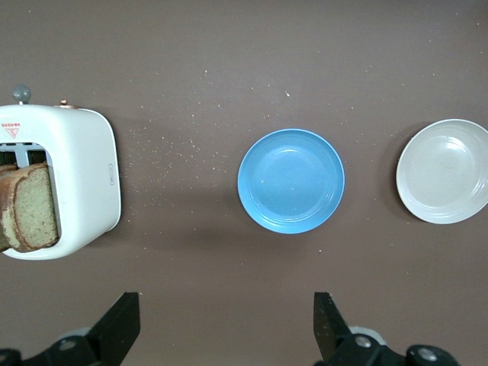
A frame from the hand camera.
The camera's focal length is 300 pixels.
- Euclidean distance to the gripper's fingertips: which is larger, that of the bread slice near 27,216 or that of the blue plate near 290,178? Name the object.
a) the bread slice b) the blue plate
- b
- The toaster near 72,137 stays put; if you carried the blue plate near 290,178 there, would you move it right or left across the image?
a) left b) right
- a
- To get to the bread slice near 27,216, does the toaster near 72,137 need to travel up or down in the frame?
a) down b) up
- a
